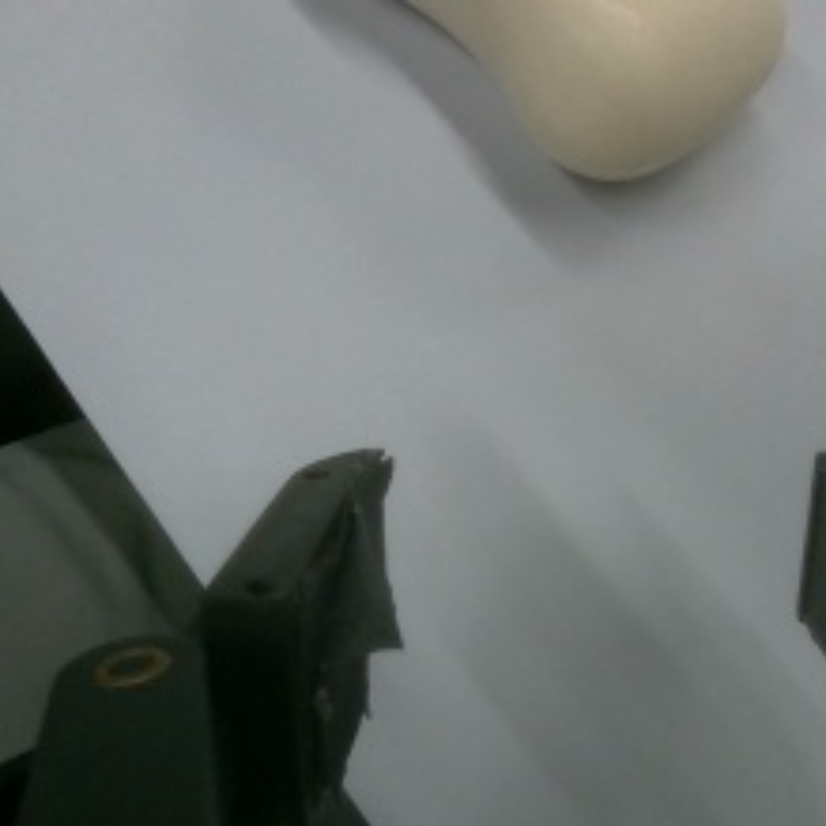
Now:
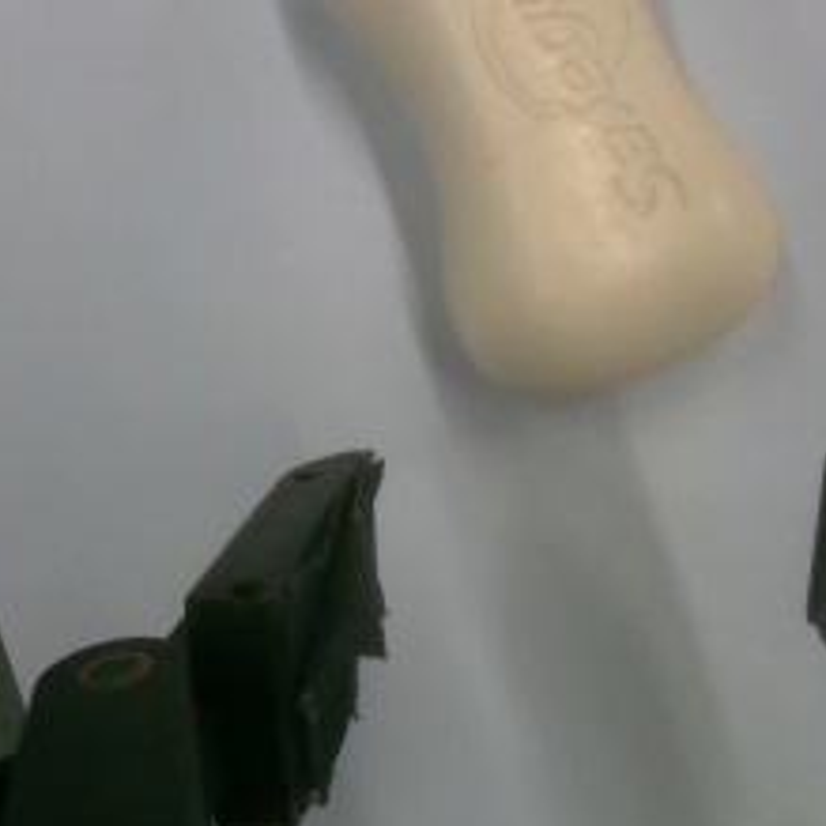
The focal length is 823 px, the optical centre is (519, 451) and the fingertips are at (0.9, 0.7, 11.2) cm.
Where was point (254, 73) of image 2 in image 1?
[283, 47]
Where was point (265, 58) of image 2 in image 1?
[289, 34]
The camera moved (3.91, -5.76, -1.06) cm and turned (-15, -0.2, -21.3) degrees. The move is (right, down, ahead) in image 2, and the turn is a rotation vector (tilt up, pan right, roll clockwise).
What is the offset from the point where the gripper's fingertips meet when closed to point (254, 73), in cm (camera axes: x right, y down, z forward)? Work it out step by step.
In image 1: (283, 47)
Lens distortion: small
With the camera's turn undone = (283, 47) rotated by (15, 0.2, 21.3) degrees = (479, -339)
Parallax in y = -339 − 73 = -412 px
Pixels from centre = -339 − 451 = -790 px
Depth = (focal length × move down − pixels from centre × move ahead) ÷ parallax = (823 × (-5.76) − (-790) × (-1.06)) ÷ (-412) = (-4740.48 − 837.4) ÷ (-412) = -5577.88 ÷ (-412) = 13.5 cm
Right of the camera = (x − centre x) × depth ÷ focal length = (254 − 519) × 13.5 ÷ 823 = -4.3 cm
Down from the camera = (y − centre y) × depth ÷ focal length = (73 − 451) × 13.5 ÷ 823 = -6.2 cm
From the fingertips = (right, down, depth) − fingertips = (-4.3, -6.2, 13.5) − (0.9, 0.7, 11.2) = (-5.2, -6.9, 2.3) cm
Between the fingers? no
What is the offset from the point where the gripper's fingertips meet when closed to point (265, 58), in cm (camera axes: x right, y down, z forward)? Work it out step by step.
In image 1: (289, 34)
Lens distortion: small
With the camera's turn undone = (289, 34) rotated by (15, 0.2, 21.3) degrees = (492, -355)
Parallax in y = -355 − 58 = -413 px
Pixels from centre = -355 − 451 = -806 px
Depth = (focal length × move down − pixels from centre × move ahead) ÷ parallax = (823 × (-5.76) − (-806) × (-1.06)) ÷ (-413) = (-4740.48 − 854.36) ÷ (-413) = -5594.84 ÷ (-413) = 13.5 cm
Right of the camera = (x − centre x) × depth ÷ focal length = (265 − 519) × 13.5 ÷ 823 = -4.2 cm
Down from the camera = (y − centre y) × depth ÷ focal length = (58 − 451) × 13.5 ÷ 823 = -6.4 cm
From the fingertips = (right, down, depth) − fingertips = (-4.2, -6.4, 13.5) − (0.9, 0.7, 11.2) = (-5.1, -7.1, 2.3) cm
Between the fingers? no
